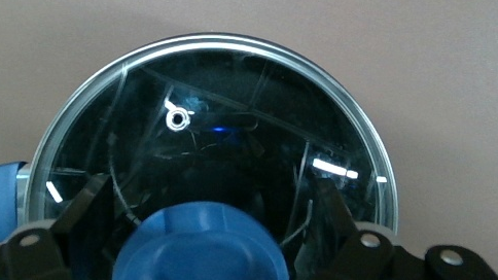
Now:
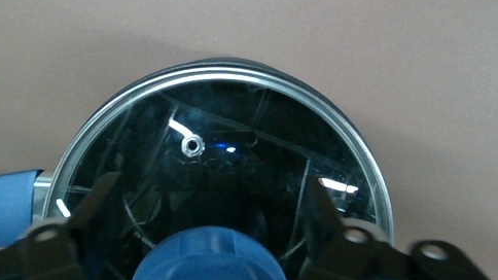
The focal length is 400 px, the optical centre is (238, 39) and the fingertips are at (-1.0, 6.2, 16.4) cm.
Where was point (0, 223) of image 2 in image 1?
out of view
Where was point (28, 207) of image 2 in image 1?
[11, 201]
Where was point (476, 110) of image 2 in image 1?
[482, 106]
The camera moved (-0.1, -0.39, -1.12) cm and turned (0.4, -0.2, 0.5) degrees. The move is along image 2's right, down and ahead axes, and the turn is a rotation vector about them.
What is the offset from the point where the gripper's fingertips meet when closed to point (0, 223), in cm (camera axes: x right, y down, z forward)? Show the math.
In image 1: out of view, so can't triangulate
Depth ~ 20.0 cm
Right of the camera ~ -12.1 cm
Down from the camera ~ 9.3 cm
From the fingertips = (right, down, depth) - fingertips = (-12.1, 9.3, 20.0) - (-1.0, 6.2, 16.4) = (-11.1, 3.1, 3.6) cm
Would closing now pinch that exact spot? no
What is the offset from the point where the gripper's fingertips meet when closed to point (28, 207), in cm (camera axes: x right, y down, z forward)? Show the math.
In image 1: (11, 201)
Lens distortion: small
With the camera's turn undone = (11, 201) rotated by (-0.4, 0.2, -0.5) degrees = (14, 206)
Parallax in x = 14 - 28 = -14 px
Pixels from centre = 14 - 238 = -224 px
Depth = (focal length * move right - pixels from centre * move ahead) / parallax = (400 * (-0.1) - (-224) * (-1.12)) / (-14) = (-40 - 250.88) / (-14) = -290.88 / (-14) = 20.8 cm
Right of the camera ~ -11.1 cm
Down from the camera ~ 8.8 cm
From the fingertips = (right, down, depth) - fingertips = (-11.1, 8.8, 20.8) - (-1.0, 6.2, 16.4) = (-10.1, 2.6, 4.4) cm
Would closing now pinch that exact spot? no
